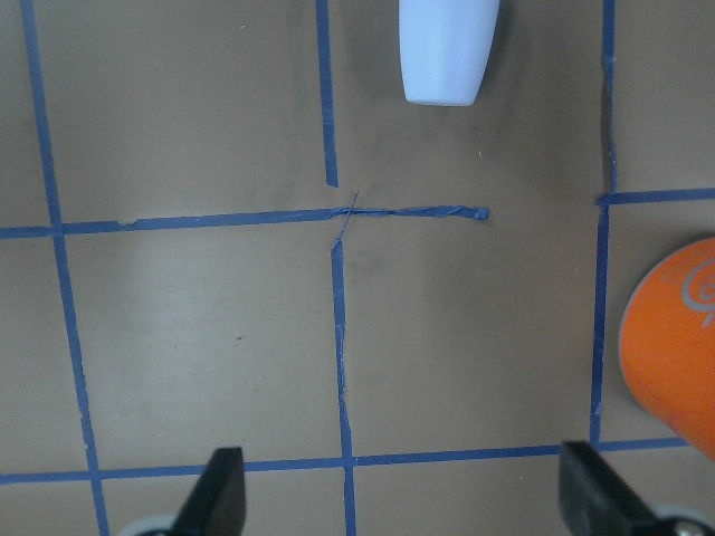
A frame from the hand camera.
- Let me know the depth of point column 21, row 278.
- 46.1 cm
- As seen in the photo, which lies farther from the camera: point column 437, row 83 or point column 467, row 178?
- point column 467, row 178
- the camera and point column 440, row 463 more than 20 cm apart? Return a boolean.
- true
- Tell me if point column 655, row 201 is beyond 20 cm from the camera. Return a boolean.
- true
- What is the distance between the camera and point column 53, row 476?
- 49.6 cm
